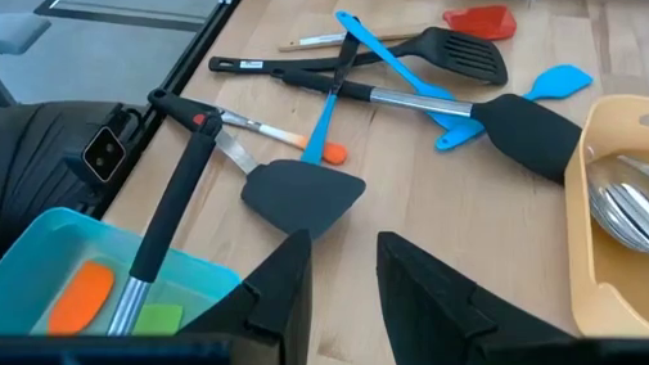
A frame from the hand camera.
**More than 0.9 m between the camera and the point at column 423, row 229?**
No

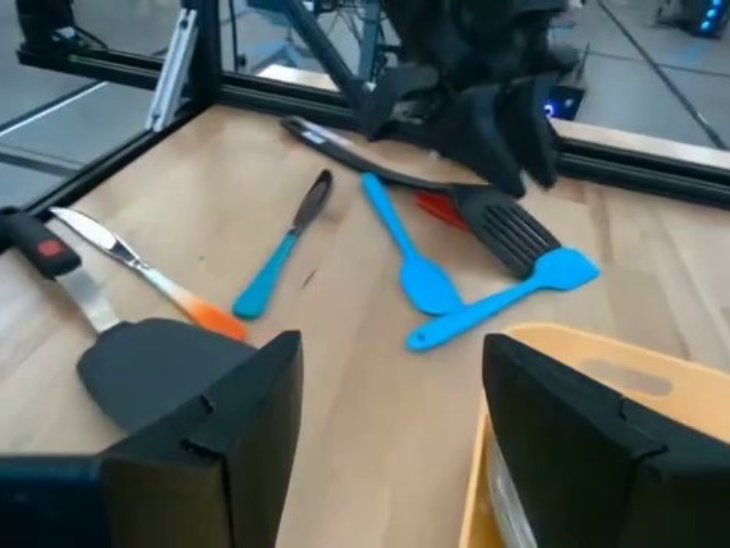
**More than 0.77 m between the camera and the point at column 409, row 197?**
No

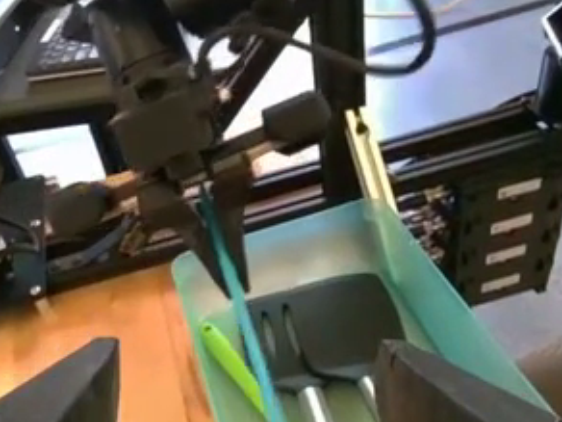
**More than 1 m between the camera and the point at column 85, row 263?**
No

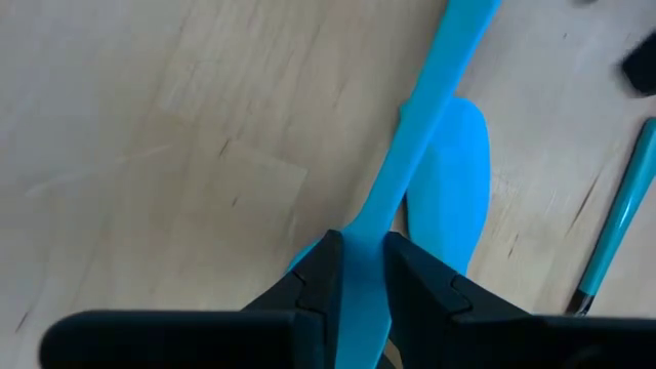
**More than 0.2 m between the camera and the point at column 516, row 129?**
No

